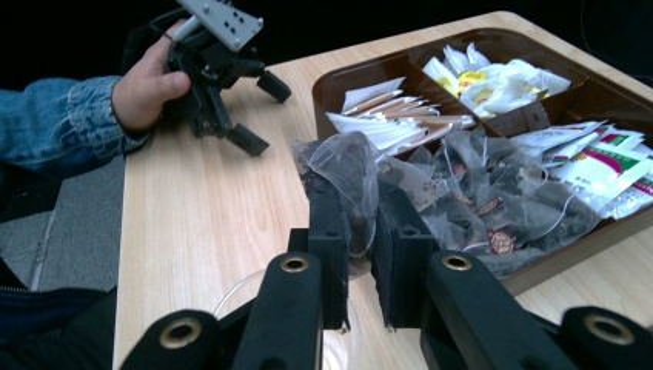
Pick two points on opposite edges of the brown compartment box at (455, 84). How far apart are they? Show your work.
Physical size: about 28.0 cm
Opposite edges: (318, 81), (623, 88)
Size in pixels = sqrt((623 - 318)^2 + (88 - 81)^2) = 305 px
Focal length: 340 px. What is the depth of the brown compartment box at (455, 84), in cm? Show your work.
Depth = focal length * physical size / size in pixels = 340 * 28.0 / 305 = 31.2 cm
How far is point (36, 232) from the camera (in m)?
1.125
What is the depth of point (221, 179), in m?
0.343
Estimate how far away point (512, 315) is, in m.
0.054
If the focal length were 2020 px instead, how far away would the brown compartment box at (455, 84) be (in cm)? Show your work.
Depth = focal length * physical size / size in pixels = 2020 * 28.0 / 305 = 185.4 cm
